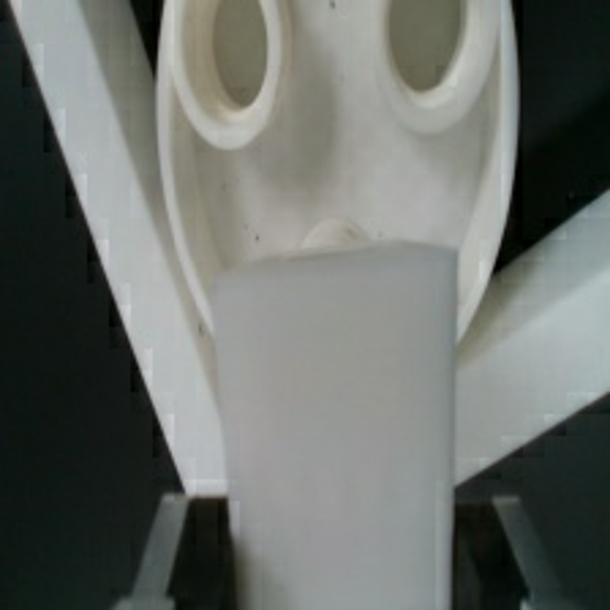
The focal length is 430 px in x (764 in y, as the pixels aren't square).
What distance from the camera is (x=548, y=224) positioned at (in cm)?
14.4

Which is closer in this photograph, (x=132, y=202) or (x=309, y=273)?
(x=309, y=273)

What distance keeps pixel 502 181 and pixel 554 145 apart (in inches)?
1.42

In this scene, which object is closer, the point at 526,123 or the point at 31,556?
the point at 526,123

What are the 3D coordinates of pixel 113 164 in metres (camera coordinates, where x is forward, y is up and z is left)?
(0.134, 0.024, 0.061)

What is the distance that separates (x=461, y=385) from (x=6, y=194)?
7.05 inches

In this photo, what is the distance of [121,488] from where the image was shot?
193mm

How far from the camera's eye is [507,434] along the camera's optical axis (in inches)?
5.05

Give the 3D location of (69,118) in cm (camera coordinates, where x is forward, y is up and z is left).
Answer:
(13.3, 3.1, 7.4)

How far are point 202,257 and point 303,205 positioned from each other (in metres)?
0.036

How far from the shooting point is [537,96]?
0.139 meters

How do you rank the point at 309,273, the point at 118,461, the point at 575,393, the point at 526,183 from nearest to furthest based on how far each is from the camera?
the point at 309,273, the point at 575,393, the point at 526,183, the point at 118,461

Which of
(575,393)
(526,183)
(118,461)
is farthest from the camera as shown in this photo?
(118,461)

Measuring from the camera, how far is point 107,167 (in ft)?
0.440

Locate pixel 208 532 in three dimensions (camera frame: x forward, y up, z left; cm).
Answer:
(7.9, -2.4, 1.9)

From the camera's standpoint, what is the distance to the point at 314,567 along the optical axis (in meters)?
0.077

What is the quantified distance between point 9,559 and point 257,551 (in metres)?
0.198

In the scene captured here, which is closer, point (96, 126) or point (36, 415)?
point (96, 126)

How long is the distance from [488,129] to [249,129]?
0.226 ft

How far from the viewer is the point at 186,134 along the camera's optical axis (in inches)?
5.46

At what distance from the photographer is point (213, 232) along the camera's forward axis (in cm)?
15.2

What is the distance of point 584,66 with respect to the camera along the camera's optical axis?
0.445 ft
